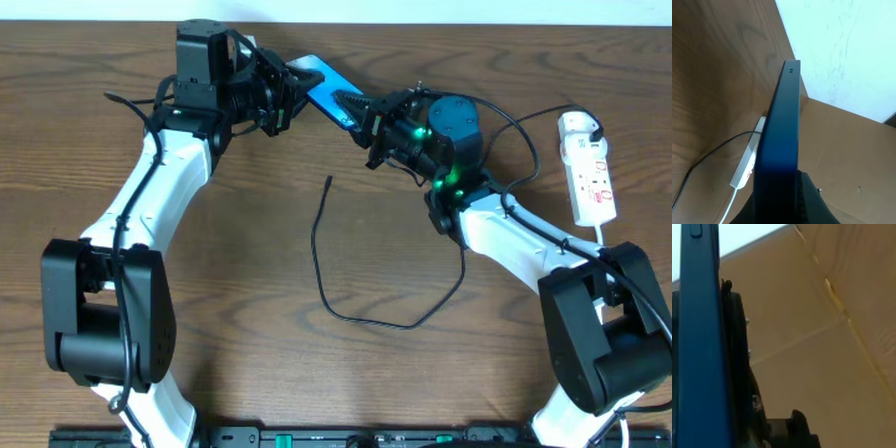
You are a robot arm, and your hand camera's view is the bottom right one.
pixel (803, 420) z-depth (centimeters) ... 20.1
pixel (730, 436) distance from viewpoint (centimeters) ... 7.1
straight-line distance pixel (730, 436) to pixel (760, 284) (centimeters) ... 83.0
depth to pixel (754, 307) (centimeters) ... 88.5
point-to-point distance pixel (754, 307)–pixel (813, 284) (centimeters) ... 12.8
pixel (760, 284) z-depth (centimeters) ... 89.2
pixel (831, 423) distance from viewpoint (centimeters) ... 86.5
